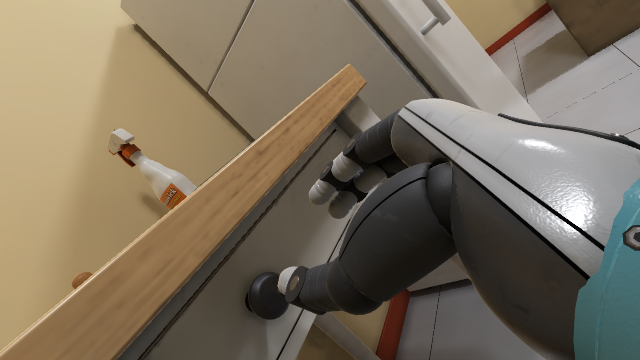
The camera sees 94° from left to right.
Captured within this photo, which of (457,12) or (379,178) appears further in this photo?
(457,12)

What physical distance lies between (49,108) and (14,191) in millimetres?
231

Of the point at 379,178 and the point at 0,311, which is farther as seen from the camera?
the point at 0,311

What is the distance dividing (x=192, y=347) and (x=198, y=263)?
0.061 m

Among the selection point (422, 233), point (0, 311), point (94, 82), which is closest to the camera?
point (422, 233)

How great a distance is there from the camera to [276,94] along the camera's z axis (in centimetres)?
88.6

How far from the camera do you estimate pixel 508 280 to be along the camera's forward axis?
0.059 m

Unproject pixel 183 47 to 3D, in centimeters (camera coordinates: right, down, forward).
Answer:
(-42.8, -41.6, 93.2)

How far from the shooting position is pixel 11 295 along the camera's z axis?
0.562 metres

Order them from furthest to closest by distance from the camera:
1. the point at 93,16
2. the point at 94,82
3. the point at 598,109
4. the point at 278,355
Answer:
the point at 598,109 > the point at 93,16 > the point at 94,82 > the point at 278,355

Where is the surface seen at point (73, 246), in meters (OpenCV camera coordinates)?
(-0.538, 0.145, 0.648)

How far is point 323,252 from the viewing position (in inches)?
11.95

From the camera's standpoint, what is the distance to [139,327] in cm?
16.0

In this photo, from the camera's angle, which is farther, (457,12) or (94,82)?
(457,12)

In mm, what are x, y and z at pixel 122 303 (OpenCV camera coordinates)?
(-106, 66, 160)

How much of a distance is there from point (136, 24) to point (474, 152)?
1.257 m

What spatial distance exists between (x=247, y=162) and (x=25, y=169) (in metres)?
0.719

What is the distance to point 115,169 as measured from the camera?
2.517ft

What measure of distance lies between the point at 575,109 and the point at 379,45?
1149mm

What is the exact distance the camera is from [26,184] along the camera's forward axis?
64.8cm

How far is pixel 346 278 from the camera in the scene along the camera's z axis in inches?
3.95

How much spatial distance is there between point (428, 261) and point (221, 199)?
0.563ft

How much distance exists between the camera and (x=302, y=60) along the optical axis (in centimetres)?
78.9
